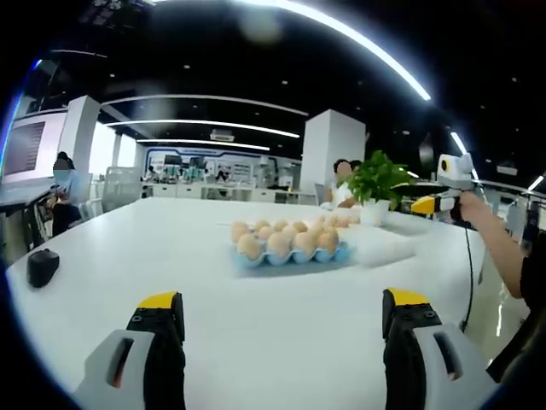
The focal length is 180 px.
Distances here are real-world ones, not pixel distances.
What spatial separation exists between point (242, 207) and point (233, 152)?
5.202 meters

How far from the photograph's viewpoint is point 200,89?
111.84 inches

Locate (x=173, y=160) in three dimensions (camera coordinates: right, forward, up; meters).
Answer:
(-3.566, 5.144, 1.627)

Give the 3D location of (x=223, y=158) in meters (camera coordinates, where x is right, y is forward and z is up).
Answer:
(-1.835, 5.552, 1.642)

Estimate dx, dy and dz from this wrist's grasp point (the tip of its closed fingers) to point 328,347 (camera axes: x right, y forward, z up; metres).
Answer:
(0.050, 0.008, -0.083)

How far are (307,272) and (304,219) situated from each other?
19.22 inches

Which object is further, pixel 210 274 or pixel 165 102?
pixel 165 102

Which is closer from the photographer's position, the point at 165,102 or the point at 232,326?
the point at 232,326

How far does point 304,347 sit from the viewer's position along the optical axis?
0.436 ft

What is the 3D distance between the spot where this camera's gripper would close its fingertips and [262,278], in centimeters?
14.8

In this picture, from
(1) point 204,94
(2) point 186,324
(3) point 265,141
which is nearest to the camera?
(2) point 186,324

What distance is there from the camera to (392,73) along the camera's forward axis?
1.742 metres

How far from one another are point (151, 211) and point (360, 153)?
13.080 feet

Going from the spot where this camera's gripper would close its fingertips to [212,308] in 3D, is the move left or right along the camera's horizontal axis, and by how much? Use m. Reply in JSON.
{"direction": "left", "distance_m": 0.075}

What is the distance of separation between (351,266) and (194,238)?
0.352 m

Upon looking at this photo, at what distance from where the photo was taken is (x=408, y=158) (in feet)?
13.049

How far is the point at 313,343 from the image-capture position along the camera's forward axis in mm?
138

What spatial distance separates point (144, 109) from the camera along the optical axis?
323.3 centimetres

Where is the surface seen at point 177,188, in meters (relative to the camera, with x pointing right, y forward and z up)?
(-1.535, 2.395, 0.307)

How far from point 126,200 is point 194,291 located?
1911 millimetres

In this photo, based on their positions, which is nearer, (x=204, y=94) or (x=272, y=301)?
(x=272, y=301)

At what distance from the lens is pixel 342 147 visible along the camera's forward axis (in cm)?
344.2

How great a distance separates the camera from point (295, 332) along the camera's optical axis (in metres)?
0.154

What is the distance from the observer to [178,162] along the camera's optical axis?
5.213 metres

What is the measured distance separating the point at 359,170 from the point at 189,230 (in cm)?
76.0

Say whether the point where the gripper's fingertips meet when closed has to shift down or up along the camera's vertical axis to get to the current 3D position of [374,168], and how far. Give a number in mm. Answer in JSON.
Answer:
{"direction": "up", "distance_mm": 229}

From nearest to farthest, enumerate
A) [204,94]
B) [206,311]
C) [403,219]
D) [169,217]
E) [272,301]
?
[206,311] → [272,301] → [169,217] → [403,219] → [204,94]
